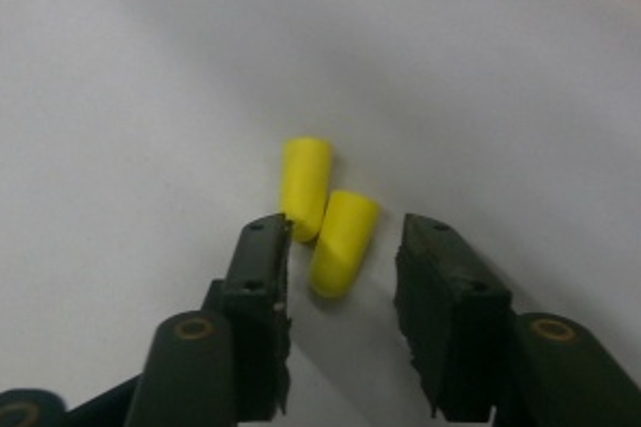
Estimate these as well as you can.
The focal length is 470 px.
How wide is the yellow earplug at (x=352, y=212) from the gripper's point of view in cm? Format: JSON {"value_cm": 1.0}
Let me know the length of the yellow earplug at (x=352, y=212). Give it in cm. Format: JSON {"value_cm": 2.5}
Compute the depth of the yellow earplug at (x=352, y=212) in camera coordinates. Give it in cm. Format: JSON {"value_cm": 10.7}
